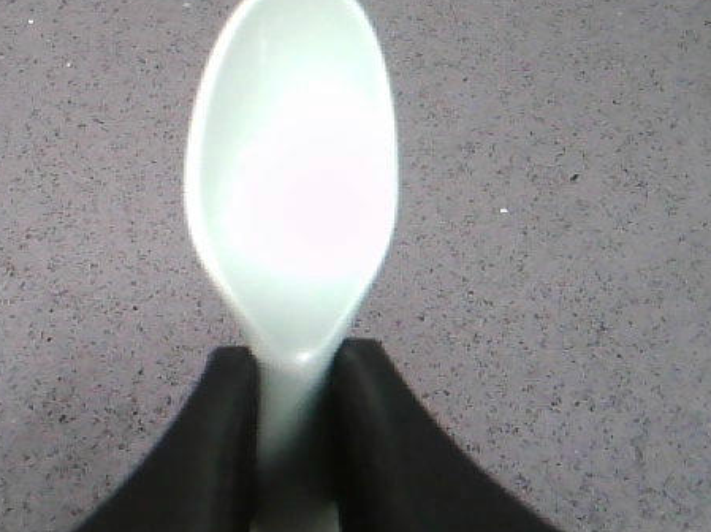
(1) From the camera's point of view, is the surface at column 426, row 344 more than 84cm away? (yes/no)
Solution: No
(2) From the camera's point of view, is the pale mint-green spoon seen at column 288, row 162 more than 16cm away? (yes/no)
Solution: No
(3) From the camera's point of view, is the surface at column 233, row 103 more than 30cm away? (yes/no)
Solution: No
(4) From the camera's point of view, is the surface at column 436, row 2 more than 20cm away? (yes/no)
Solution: Yes
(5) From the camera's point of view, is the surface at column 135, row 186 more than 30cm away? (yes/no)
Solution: Yes
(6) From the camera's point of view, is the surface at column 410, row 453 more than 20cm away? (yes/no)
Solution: No
